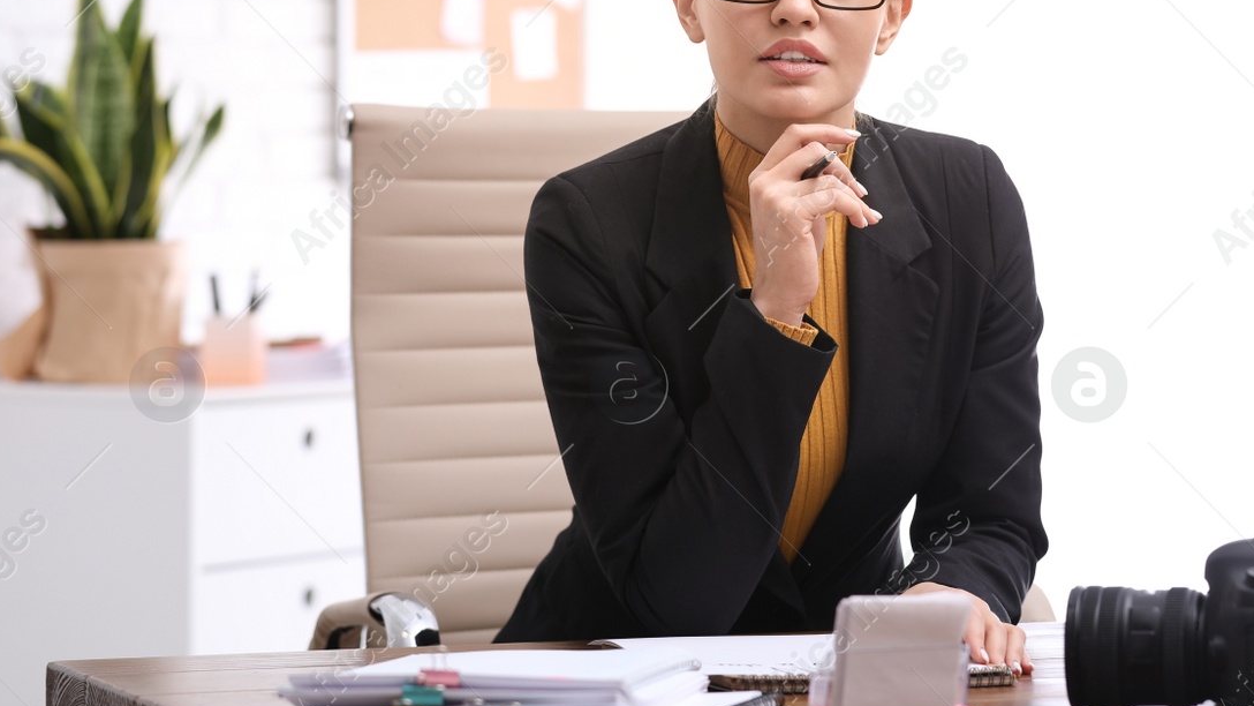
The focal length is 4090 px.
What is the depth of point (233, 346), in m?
3.892
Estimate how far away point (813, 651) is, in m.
2.460
